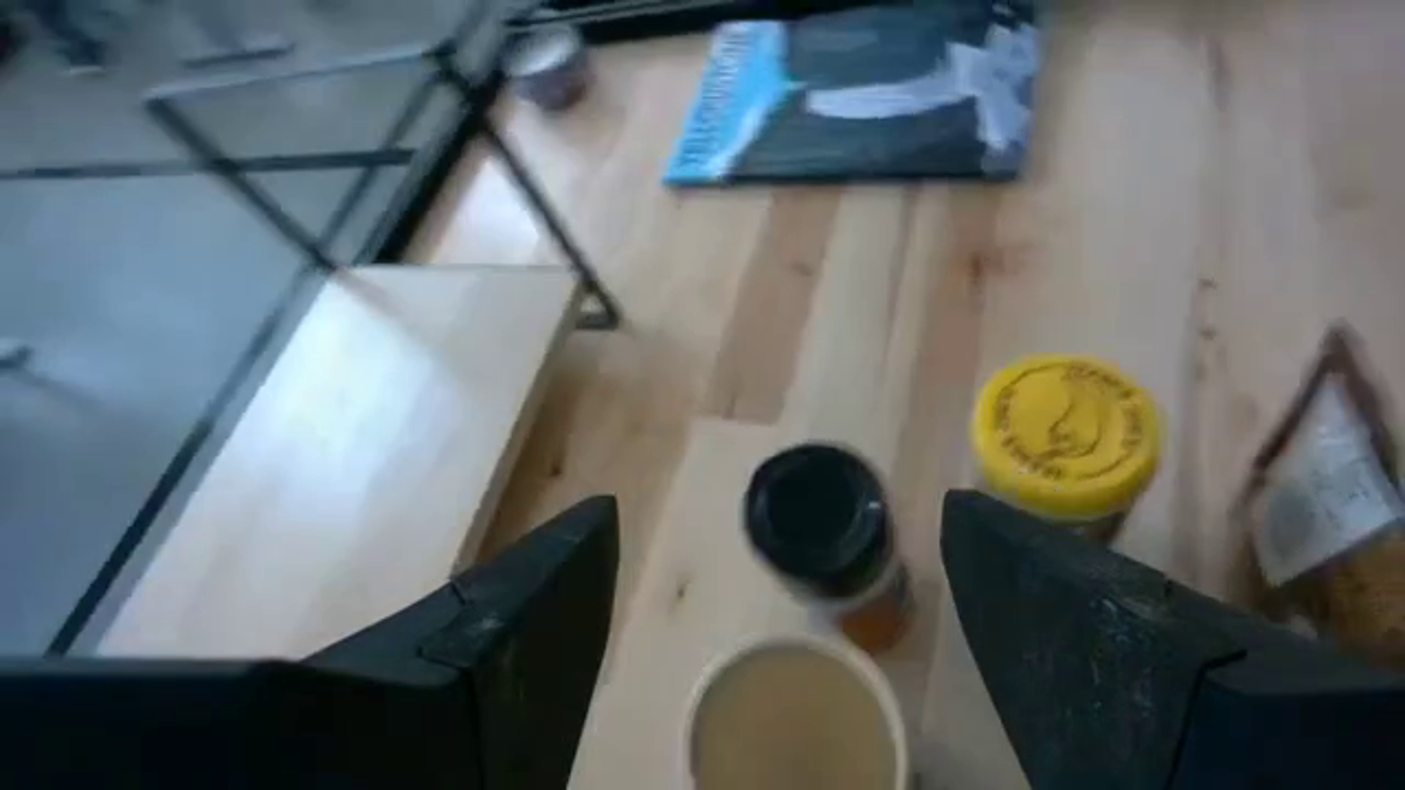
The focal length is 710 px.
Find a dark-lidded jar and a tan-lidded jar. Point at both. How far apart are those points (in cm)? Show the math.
Dark-lidded jar: at (817, 521), depth ≈ 21.6 cm
Tan-lidded jar: at (795, 714), depth ≈ 18.8 cm
Difference across the image ≈ 4.8 cm
Depth difference = 21.6 - 18.8 = 2.8 cm
Straight-line distance = √(difference across the image² + depth difference²) = √(4.8² + 2.8²) = 5.6 cm
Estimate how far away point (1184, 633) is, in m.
0.062
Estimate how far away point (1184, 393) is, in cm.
30.1
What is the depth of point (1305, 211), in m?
0.324
